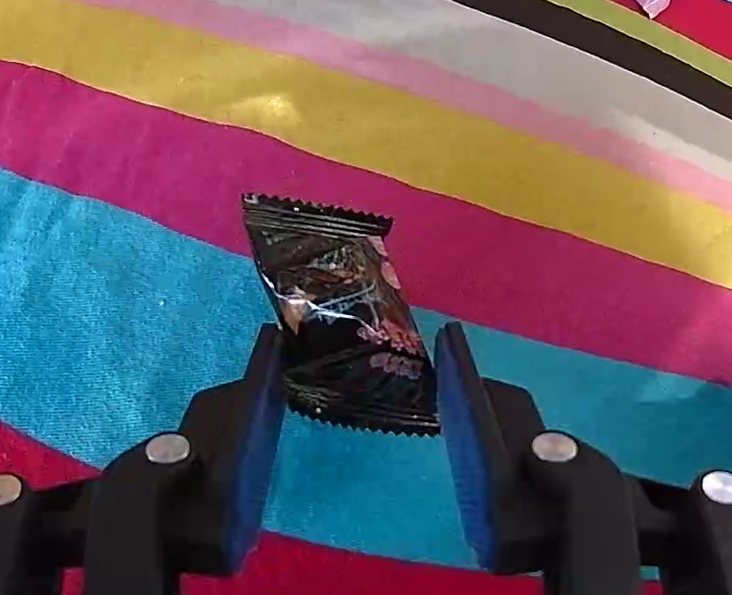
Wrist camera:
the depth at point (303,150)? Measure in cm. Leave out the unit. 17.1
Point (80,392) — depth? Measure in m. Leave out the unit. 0.118
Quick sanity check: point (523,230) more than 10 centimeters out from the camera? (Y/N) Y.
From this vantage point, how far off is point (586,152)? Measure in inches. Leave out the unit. 8.1
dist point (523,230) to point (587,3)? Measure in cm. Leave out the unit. 20.5
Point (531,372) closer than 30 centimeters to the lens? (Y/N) Y.
